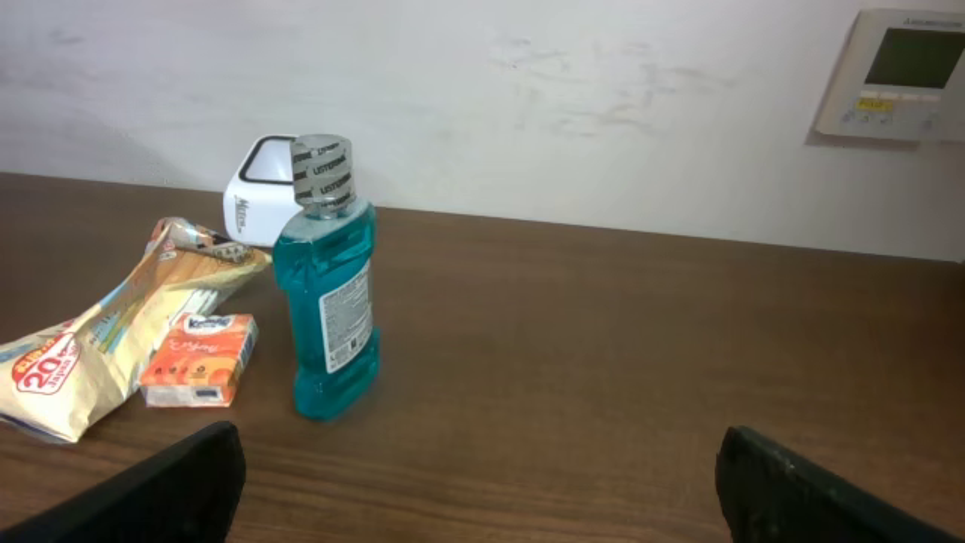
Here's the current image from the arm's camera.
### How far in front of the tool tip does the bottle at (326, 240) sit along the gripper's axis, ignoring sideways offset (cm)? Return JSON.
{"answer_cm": 17}

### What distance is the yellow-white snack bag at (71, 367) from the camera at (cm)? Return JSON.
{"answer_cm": 29}

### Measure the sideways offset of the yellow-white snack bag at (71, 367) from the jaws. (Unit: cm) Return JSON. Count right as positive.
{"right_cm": -24}

